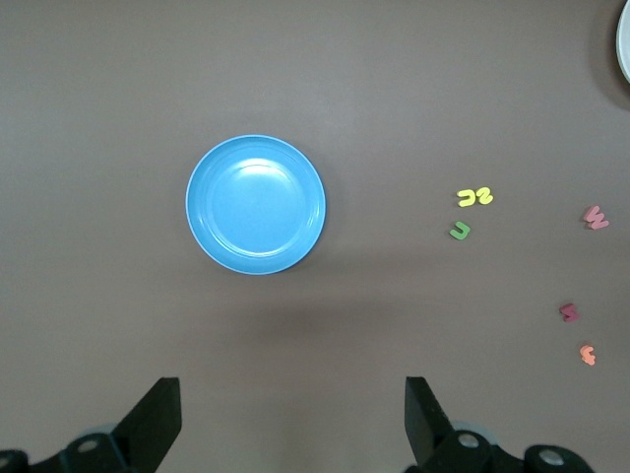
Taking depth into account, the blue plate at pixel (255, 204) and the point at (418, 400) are 458mm apart.
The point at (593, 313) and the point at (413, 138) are 394mm apart.
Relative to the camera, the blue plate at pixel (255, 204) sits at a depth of 556mm.
